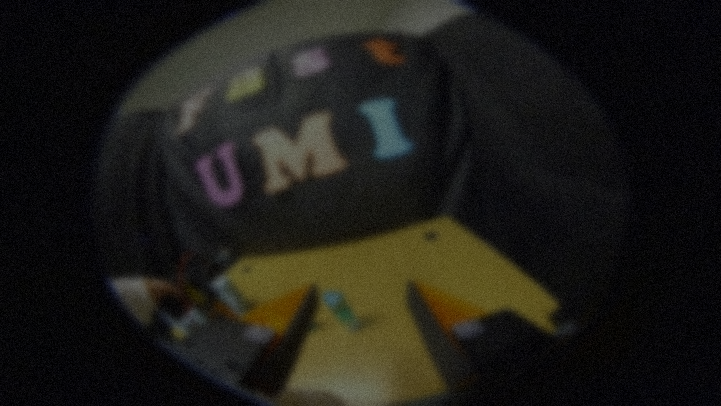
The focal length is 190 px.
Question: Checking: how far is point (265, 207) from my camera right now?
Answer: 71.6 cm.

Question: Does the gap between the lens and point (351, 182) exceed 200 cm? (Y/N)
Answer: N.

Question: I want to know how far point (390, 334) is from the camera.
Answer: 30.0 cm.

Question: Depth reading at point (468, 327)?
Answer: 6.2 cm.

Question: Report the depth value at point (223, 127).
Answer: 58.8 cm.

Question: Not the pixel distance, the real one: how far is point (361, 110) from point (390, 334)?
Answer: 84.0 cm.

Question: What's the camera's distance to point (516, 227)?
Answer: 61.3 cm.

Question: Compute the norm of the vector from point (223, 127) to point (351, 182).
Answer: 71.3 cm.

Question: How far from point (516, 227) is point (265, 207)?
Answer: 115.1 cm.

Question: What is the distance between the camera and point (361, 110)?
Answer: 64.4 cm.

